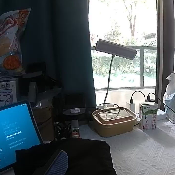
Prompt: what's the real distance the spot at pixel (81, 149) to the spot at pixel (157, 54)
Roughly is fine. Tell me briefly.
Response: About 591 mm apart.

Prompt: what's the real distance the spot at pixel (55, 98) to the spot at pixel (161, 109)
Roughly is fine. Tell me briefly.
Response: About 516 mm apart.

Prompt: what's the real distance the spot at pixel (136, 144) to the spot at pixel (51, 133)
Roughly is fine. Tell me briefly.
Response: About 302 mm apart.

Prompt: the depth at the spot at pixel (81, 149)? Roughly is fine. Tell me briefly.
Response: The depth is 355 mm.

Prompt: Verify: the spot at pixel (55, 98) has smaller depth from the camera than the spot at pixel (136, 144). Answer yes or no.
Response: no

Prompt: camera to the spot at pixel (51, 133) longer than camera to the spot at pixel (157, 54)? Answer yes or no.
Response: no

